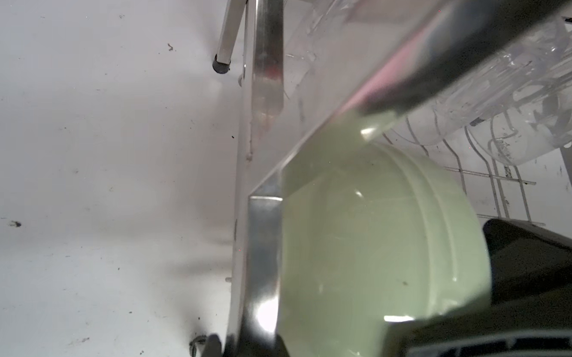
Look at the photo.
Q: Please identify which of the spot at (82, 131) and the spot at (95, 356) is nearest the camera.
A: the spot at (95, 356)
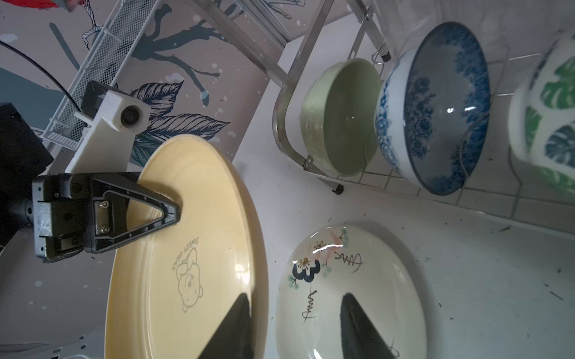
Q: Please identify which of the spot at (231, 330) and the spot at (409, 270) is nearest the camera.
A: the spot at (231, 330)
